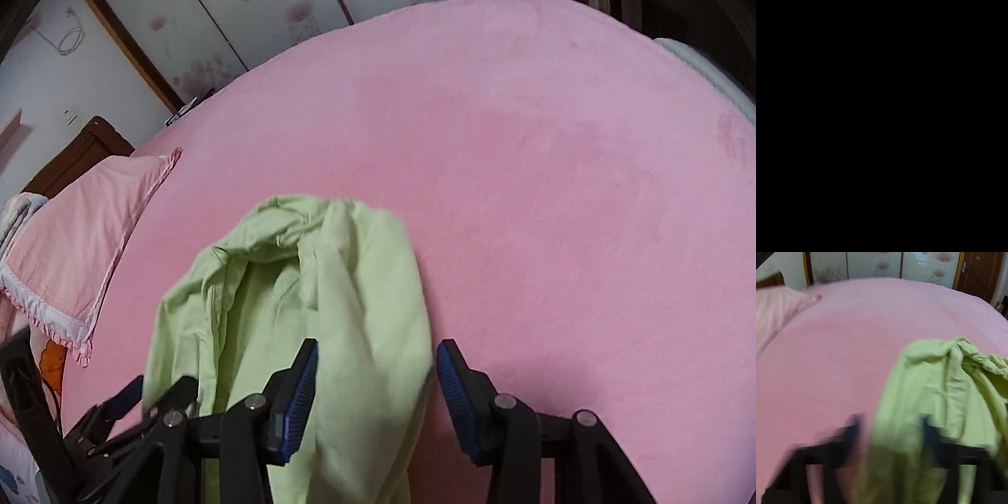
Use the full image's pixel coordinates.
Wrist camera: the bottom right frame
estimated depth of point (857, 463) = 106 millimeters
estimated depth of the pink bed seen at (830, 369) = 187 millimeters
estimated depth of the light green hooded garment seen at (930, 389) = 113 millimeters
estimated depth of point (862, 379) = 172 millimeters
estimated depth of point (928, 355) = 128 millimeters
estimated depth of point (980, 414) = 111 millimeters
